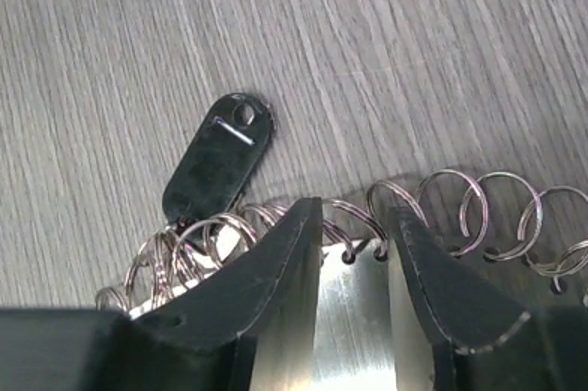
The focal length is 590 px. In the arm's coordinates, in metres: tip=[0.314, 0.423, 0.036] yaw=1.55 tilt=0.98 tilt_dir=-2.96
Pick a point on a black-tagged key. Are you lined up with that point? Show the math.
Black-tagged key: at (228, 147)
Going straight down, the gripper lands at: (369, 216)
Error right in the image ≈ -0.042 m
Error up in the image ≈ 0.020 m
Image right, in the arm's axes = (cos(yaw), sin(yaw)) = (cos(1.55), sin(1.55)) = (0.021, 1.000)
Image up, in the arm's axes = (-sin(yaw), cos(yaw)) = (-1.000, 0.021)
Move = error right × image right + error up × image up = -0.042 × (0.021, 1.000) + 0.020 × (-1.000, 0.021) = (-0.021, -0.042) m
New position = tip + move = (0.314, 0.423) + (-0.021, -0.042) = (0.293, 0.381) m
Length of the move = √((-0.021)² + (-0.042)²) = 0.047 m
Lined up (within 0.02 m)? 0.047 ≥ 0.02, so no
